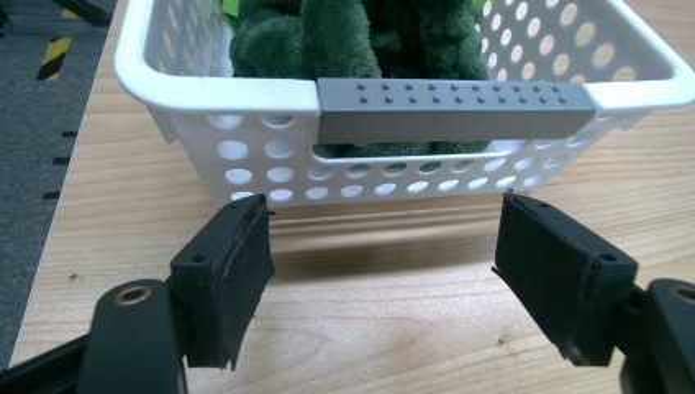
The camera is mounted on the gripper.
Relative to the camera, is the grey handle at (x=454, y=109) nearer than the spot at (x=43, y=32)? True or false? true
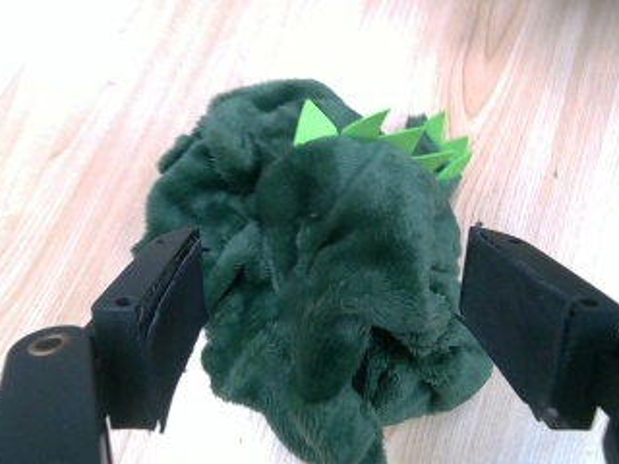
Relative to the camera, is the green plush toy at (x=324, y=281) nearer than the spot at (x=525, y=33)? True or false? true
